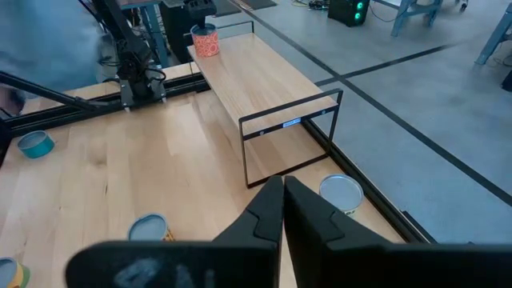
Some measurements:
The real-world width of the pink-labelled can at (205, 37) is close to 5.9 cm.
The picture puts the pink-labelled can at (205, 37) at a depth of 62.1 cm.
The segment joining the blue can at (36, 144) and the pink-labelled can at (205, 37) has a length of 48.0 cm.
